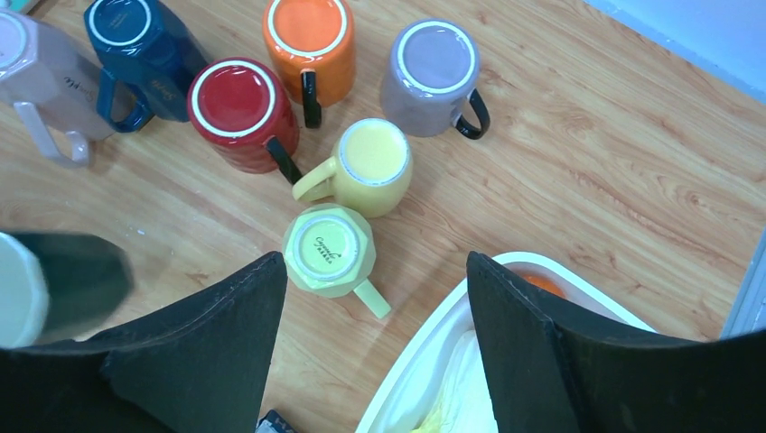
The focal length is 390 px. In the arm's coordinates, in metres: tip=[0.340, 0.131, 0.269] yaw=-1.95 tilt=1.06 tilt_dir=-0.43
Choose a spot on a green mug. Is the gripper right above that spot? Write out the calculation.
Green mug: pixel (328, 247)
Going straight down, the gripper lands at: (355, 273)
Gap right in the image ≈ -0.020 m
Gap up in the image ≈ 0.019 m
Image right, in the arm's axes = (cos(yaw), sin(yaw)) = (cos(-1.95), sin(-1.95)) = (-0.370, -0.929)
Image up, in the arm's axes = (-sin(yaw), cos(yaw)) = (0.929, -0.370)
Move = gap right * image right + gap up * image up = -0.020 * (-0.370, -0.929) + 0.019 * (0.929, -0.370) = (0.025, 0.012) m
Target = tip + move = (0.340, 0.131) + (0.025, 0.012) = (0.365, 0.143) m
Distance to move = sqrt(0.025^2 + 0.012^2) = 0.028 m
Lined up (within 0.02 m)? 0.028 >= 0.02, so no
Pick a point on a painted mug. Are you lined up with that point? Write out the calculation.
Painted mug: pixel (434, 62)
Going straight down, the gripper lands at: (355, 273)
Gap right in the image ≈ 0.070 m
Gap up in the image ≈ 0.187 m
Image right, in the arm's axes = (cos(yaw), sin(yaw)) = (cos(-1.95), sin(-1.95)) = (-0.370, -0.929)
Image up, in the arm's axes = (-sin(yaw), cos(yaw)) = (0.929, -0.370)
Move = gap right * image right + gap up * image up = 0.070 * (-0.370, -0.929) + 0.187 * (0.929, -0.370) = (0.148, -0.134) m
Target = tip + move = (0.340, 0.131) + (0.148, -0.134) = (0.488, -0.003) m
Distance to move = sqrt(0.148^2 + (-0.134)^2) = 0.200 m
Lined up (within 0.02 m)? 0.200 >= 0.02, so no
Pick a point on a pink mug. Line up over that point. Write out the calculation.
Pink mug: pixel (49, 74)
Going straight down, the gripper lands at: (355, 273)
Gap right in the image ≈ -0.247 m
Gap up in the image ≈ 0.159 m
Image right, in the arm's axes = (cos(yaw), sin(yaw)) = (cos(-1.95), sin(-1.95)) = (-0.370, -0.929)
Image up, in the arm's axes = (-sin(yaw), cos(yaw)) = (0.929, -0.370)
Move = gap right * image right + gap up * image up = -0.247 * (-0.370, -0.929) + 0.159 * (0.929, -0.370) = (0.239, 0.171) m
Target = tip + move = (0.340, 0.131) + (0.239, 0.171) = (0.579, 0.302) m
Distance to move = sqrt(0.239^2 + 0.171^2) = 0.294 m
Lined up to begin with (within 0.02 m)? 0.294 >= 0.02, so no
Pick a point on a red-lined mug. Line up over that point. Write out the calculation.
Red-lined mug: pixel (240, 110)
Going straight down, the gripper lands at: (355, 273)
Gap right in the image ≈ -0.097 m
Gap up in the image ≈ 0.137 m
Image right, in the arm's axes = (cos(yaw), sin(yaw)) = (cos(-1.95), sin(-1.95)) = (-0.370, -0.929)
Image up, in the arm's axes = (-sin(yaw), cos(yaw)) = (0.929, -0.370)
Move = gap right * image right + gap up * image up = -0.097 * (-0.370, -0.929) + 0.137 * (0.929, -0.370) = (0.163, 0.039) m
Target = tip + move = (0.340, 0.131) + (0.163, 0.039) = (0.503, 0.170) m
Distance to move = sqrt(0.163^2 + 0.039^2) = 0.168 m
Lined up to begin with (within 0.02 m)? 0.168 >= 0.02, so no
